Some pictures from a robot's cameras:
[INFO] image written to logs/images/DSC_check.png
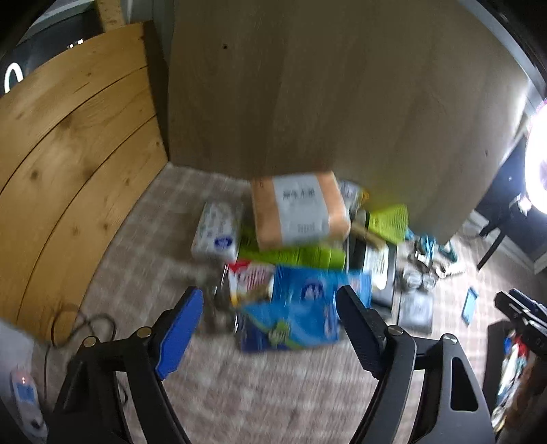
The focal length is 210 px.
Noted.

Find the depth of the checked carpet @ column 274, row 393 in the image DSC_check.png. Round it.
The distance between the lens and the checked carpet @ column 274, row 393 in the image DSC_check.png is 19cm.

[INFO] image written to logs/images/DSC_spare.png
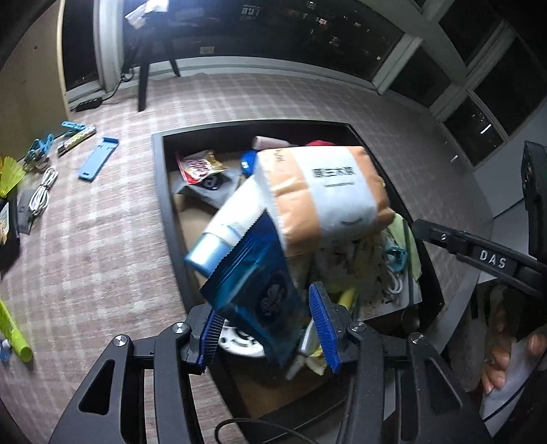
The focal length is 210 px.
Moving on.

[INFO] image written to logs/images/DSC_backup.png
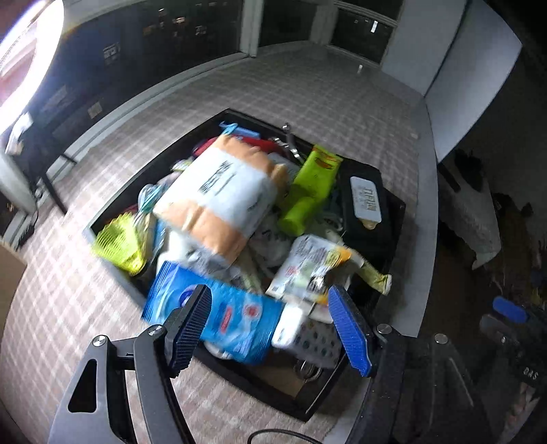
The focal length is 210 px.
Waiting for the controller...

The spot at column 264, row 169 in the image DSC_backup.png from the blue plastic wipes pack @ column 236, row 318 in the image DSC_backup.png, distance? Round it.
The spot at column 264, row 169 in the image DSC_backup.png and the blue plastic wipes pack @ column 236, row 318 in the image DSC_backup.png are 13cm apart.

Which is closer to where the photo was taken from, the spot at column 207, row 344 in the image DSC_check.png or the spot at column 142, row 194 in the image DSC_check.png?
Of the spot at column 207, row 344 in the image DSC_check.png and the spot at column 142, row 194 in the image DSC_check.png, nearest the camera position is the spot at column 207, row 344 in the image DSC_check.png.

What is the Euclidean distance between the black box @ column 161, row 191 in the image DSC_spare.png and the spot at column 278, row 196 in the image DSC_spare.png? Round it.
As the crow flies, the black box @ column 161, row 191 in the image DSC_spare.png to the spot at column 278, row 196 in the image DSC_spare.png is 11cm.

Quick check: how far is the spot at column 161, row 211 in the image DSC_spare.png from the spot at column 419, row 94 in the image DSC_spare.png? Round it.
A straight line from the spot at column 161, row 211 in the image DSC_spare.png to the spot at column 419, row 94 in the image DSC_spare.png would be 113cm long.

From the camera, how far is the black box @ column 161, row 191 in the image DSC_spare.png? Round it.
The black box @ column 161, row 191 in the image DSC_spare.png appears at a camera distance of 18cm.

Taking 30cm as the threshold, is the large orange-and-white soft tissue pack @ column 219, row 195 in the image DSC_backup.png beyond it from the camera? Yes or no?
No.

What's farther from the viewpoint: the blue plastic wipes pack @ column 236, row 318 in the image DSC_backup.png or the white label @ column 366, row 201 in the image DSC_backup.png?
Measured from the camera, the farther of the blue plastic wipes pack @ column 236, row 318 in the image DSC_backup.png and the white label @ column 366, row 201 in the image DSC_backup.png is the white label.

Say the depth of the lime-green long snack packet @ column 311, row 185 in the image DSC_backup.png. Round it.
The distance from the camera to the lime-green long snack packet @ column 311, row 185 in the image DSC_backup.png comes out to 23cm.

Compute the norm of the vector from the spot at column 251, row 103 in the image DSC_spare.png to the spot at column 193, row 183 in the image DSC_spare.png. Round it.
The distance separating the spot at column 251, row 103 in the image DSC_spare.png and the spot at column 193, row 183 in the image DSC_spare.png is roughly 22cm.

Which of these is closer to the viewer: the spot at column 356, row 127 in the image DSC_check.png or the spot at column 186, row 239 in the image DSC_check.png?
The spot at column 356, row 127 in the image DSC_check.png and the spot at column 186, row 239 in the image DSC_check.png differ in depth, and the closer of them is the spot at column 356, row 127 in the image DSC_check.png.

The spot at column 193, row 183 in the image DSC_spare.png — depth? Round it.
The spot at column 193, row 183 in the image DSC_spare.png has a depth from the camera of 21cm.

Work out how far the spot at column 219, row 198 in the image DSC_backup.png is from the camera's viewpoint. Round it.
The spot at column 219, row 198 in the image DSC_backup.png appears at a camera distance of 17cm.

